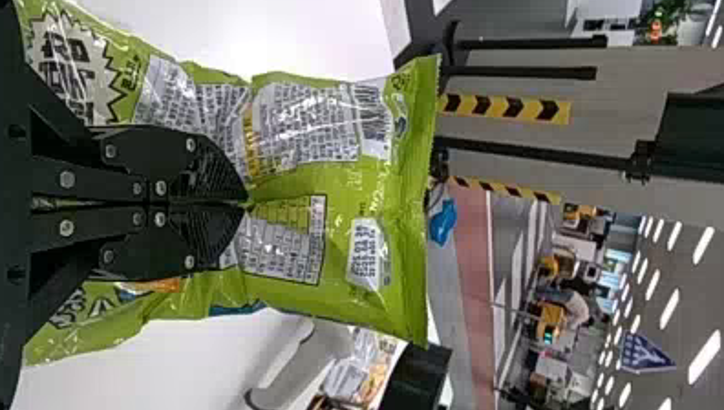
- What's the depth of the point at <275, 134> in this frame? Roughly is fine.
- 24 cm
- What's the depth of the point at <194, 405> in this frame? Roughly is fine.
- 46 cm
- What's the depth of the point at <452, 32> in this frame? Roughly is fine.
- 263 cm
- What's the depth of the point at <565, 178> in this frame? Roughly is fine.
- 240 cm
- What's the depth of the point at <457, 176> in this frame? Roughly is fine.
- 281 cm
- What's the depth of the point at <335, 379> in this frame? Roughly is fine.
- 80 cm
